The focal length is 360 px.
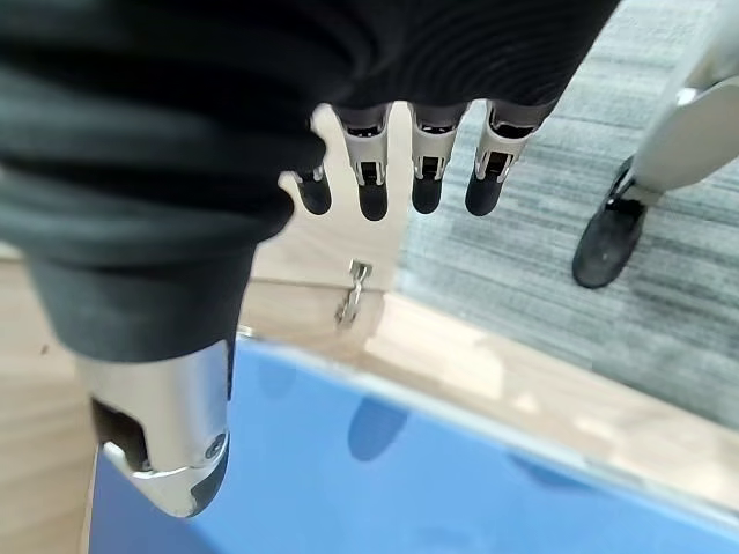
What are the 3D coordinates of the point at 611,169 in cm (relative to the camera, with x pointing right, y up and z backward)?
(34.8, 15.4, -54.6)

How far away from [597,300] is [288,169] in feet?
1.956

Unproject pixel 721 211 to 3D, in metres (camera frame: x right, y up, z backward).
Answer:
(0.458, 0.086, -0.491)

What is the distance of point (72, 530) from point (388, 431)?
26.7cm

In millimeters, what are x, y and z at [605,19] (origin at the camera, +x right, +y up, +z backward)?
(44, 48, -71)

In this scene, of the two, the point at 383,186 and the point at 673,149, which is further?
the point at 673,149

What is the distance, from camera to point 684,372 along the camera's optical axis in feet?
1.629

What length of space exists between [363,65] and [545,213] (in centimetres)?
58.5

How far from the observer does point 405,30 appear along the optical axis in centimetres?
6.3

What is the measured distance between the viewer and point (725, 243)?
48.7 cm

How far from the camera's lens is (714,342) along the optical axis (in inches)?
19.14

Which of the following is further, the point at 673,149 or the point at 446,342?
the point at 446,342

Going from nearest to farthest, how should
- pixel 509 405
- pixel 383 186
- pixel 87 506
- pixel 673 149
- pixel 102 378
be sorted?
pixel 102 378 → pixel 383 186 → pixel 87 506 → pixel 673 149 → pixel 509 405

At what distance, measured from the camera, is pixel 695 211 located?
0.502 m

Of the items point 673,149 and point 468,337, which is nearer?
point 673,149

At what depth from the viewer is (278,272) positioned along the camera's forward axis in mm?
383

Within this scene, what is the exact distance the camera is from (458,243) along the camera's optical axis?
0.627 m

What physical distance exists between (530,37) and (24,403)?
30.5 cm

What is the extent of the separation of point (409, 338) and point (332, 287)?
17.9 centimetres

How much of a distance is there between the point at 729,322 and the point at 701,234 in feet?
0.392

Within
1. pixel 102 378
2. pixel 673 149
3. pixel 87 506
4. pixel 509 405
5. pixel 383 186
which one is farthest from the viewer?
pixel 509 405

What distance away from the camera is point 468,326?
559 millimetres

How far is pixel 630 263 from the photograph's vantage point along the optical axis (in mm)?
530
